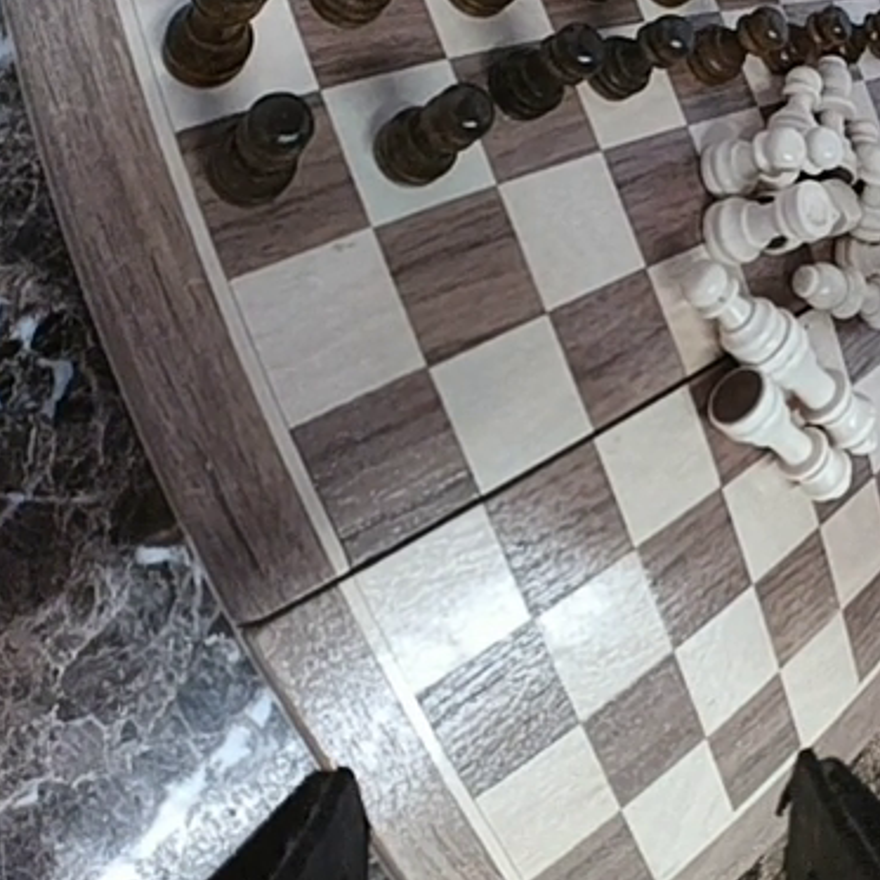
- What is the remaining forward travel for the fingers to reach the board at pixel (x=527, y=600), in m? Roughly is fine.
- Roughly 0.07 m.
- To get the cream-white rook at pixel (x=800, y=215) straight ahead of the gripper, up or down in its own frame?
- Up.
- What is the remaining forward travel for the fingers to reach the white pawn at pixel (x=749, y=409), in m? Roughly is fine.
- Roughly 0.10 m.
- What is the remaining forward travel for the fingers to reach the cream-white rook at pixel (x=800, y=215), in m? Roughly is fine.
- Roughly 0.12 m.
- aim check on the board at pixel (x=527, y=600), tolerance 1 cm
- No.
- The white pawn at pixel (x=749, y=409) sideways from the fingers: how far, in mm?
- 42 mm to the right.
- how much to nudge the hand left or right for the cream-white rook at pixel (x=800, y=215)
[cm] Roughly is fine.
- 5 cm to the right.
